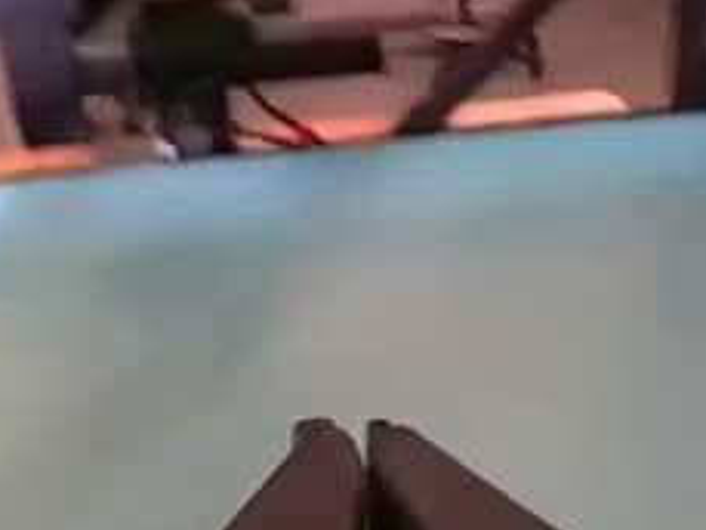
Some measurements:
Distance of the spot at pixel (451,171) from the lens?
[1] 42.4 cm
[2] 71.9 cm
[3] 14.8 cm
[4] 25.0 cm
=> [2] 71.9 cm
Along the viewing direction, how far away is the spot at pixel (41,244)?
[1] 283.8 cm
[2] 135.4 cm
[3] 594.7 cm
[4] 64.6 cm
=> [4] 64.6 cm
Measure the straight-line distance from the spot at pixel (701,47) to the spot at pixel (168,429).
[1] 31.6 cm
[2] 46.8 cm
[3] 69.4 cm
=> [2] 46.8 cm
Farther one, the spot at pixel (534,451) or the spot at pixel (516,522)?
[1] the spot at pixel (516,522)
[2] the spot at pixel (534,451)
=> [2] the spot at pixel (534,451)
